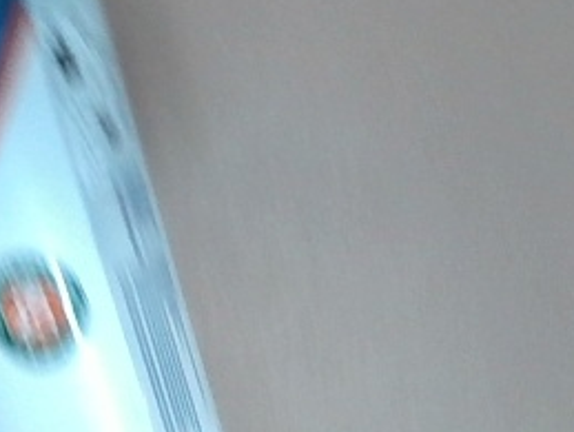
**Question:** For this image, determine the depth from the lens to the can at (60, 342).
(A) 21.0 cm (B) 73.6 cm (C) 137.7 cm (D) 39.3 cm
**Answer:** A

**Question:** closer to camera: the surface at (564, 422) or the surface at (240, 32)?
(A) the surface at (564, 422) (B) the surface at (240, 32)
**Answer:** B

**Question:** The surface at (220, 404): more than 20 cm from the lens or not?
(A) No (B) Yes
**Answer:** B

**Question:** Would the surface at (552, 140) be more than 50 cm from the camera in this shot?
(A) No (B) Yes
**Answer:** A

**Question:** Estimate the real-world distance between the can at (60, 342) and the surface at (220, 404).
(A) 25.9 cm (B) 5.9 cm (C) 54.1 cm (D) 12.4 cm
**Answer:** D

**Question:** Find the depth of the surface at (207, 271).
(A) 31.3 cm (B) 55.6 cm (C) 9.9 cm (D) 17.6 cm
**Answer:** A

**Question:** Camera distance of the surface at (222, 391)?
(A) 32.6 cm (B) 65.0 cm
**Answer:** A

